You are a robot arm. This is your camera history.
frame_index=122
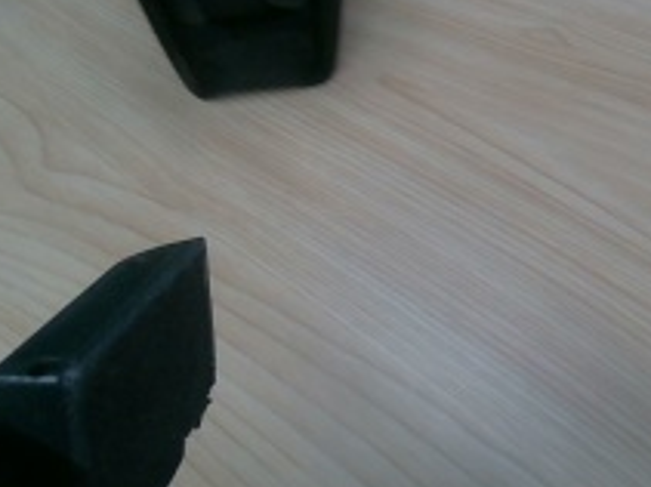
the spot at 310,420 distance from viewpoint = 6.8in.
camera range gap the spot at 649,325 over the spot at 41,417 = 4.2in.
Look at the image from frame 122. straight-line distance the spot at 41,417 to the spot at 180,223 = 6.4in.
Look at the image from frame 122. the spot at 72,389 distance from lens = 2.6in.
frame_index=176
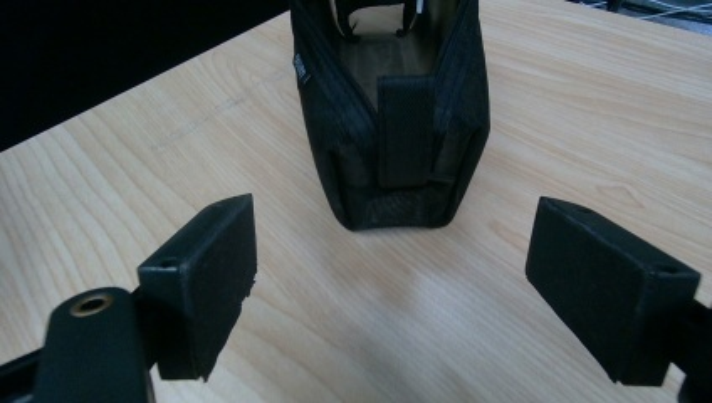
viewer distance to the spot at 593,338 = 3.0in.
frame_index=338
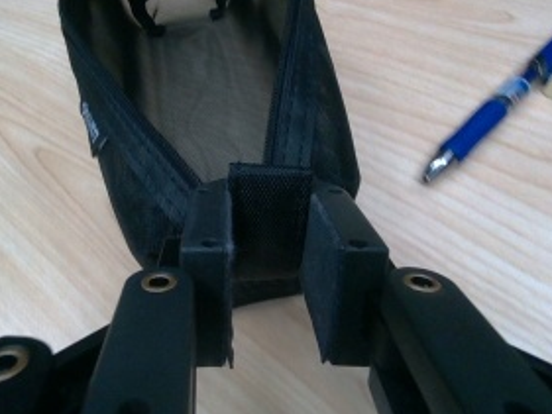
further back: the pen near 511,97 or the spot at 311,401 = The pen near 511,97.
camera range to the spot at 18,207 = 7.4in.
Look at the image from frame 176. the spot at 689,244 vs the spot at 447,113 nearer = The spot at 447,113.
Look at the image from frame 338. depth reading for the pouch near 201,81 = 9.2in.
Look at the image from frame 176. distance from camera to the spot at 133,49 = 14.0in.
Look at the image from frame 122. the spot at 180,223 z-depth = 8.9in.
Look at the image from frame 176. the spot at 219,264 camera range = 3.0in.
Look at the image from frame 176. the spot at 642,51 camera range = 10.4in.
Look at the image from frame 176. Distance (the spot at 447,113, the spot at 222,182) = 5.3in.
